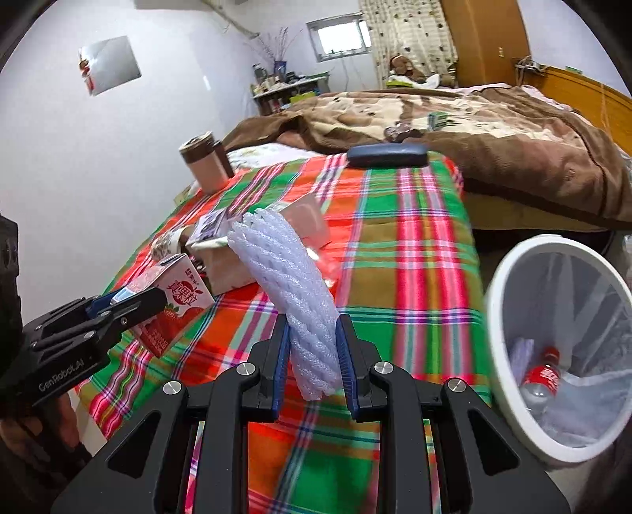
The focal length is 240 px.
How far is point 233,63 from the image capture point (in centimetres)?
169.5

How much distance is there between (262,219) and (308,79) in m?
2.594

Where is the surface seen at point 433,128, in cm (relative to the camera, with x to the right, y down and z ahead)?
(41.1, -44.3, 64.5)

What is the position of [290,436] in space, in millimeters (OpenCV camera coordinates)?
(-13, 119, 135)

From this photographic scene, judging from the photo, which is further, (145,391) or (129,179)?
(129,179)

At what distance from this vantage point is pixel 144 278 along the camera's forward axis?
0.147 m

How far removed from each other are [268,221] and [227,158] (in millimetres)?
422

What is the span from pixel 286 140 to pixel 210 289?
77.0 cm

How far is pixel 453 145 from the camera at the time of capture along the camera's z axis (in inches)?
20.23

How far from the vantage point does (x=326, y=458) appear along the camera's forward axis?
118 millimetres

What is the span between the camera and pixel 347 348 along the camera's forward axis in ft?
0.290

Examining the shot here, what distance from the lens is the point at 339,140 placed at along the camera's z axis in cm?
66.6

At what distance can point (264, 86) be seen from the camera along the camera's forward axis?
6.672 feet

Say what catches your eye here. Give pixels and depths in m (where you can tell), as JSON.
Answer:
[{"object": "white trash bin", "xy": [494, 316], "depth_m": 0.149}, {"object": "plastic bottle", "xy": [543, 376]}, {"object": "white foam fruit net", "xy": [292, 301]}]

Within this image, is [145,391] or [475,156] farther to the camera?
[475,156]

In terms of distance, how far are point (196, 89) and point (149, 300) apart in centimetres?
198.7

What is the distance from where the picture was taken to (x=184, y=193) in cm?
142.2

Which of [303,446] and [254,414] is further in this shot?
[303,446]
